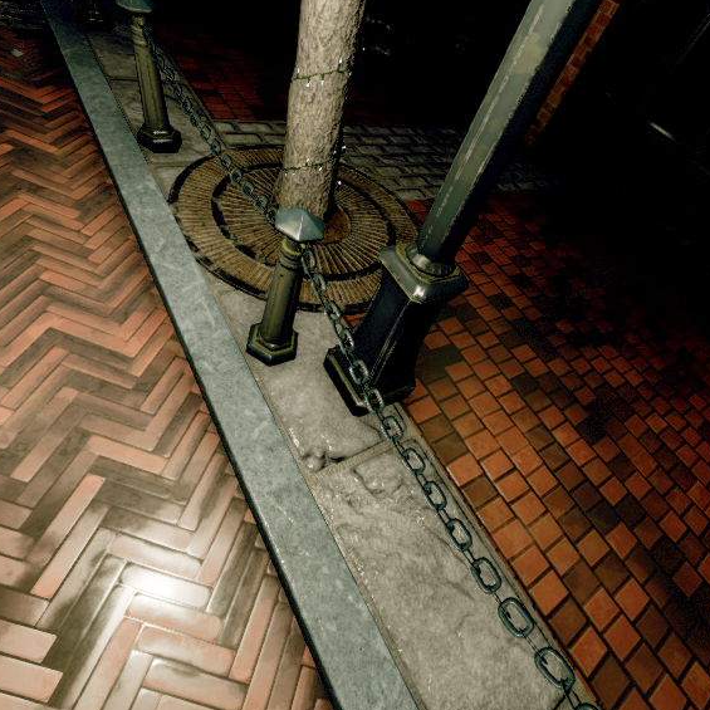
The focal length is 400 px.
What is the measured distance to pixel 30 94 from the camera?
3.19 meters

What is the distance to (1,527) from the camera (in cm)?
156

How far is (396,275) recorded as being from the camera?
1.55m

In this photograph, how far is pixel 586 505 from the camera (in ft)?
7.13

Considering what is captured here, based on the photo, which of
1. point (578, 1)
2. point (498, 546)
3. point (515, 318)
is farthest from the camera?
point (515, 318)

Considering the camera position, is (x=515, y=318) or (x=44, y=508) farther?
(x=515, y=318)

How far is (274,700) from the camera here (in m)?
1.47

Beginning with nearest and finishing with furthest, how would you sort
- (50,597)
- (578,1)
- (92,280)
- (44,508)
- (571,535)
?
(578,1) → (50,597) → (44,508) → (571,535) → (92,280)

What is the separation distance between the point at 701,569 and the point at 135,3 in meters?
4.48

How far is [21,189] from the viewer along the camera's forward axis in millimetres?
2599

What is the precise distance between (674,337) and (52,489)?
444cm

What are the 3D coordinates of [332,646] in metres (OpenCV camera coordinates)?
(-0.08, 1.07, 1.47)

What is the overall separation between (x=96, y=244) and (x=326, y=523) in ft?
7.06

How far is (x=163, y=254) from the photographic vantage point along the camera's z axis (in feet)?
7.81

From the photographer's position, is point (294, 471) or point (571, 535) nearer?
point (294, 471)

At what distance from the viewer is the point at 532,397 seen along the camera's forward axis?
254 cm

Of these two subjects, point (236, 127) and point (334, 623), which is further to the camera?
point (236, 127)

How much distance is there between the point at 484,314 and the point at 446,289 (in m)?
1.47

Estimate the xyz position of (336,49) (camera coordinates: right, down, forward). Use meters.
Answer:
(-0.09, -1.58, 2.09)

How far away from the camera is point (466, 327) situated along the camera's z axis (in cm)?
278

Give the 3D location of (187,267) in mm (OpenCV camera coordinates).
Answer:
(-970, -513, 2372)

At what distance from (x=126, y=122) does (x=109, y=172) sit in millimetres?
534

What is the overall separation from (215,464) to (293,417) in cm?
42
